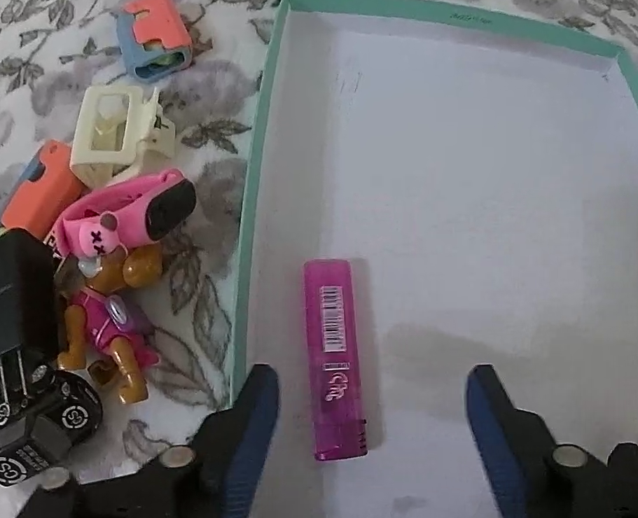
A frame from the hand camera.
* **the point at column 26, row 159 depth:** 21 centimeters.
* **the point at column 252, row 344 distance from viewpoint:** 17 centimeters.
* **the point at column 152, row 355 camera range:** 16 centimeters.
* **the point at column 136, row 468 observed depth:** 16 centimeters.
